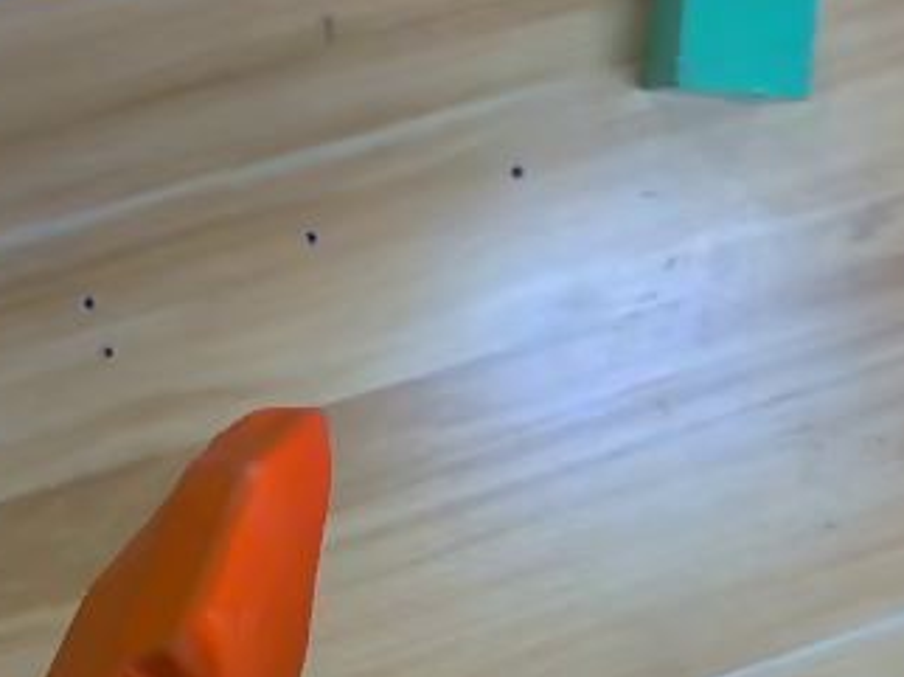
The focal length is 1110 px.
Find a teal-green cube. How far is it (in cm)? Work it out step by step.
Pixel: (736, 18)
Opposite edges: (656, 10), (815, 31)
Apparent size = √((815 − 656)² + (31 − 10)²) = 160 px
Real size ≈ 4.6 cm
Distance from the camera = focal length × real size ÷ apparent size = 1110 × 4.6 ÷ 160 = 31.9 cm
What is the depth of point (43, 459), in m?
0.341
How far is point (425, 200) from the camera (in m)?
0.346
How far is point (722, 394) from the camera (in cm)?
37.9
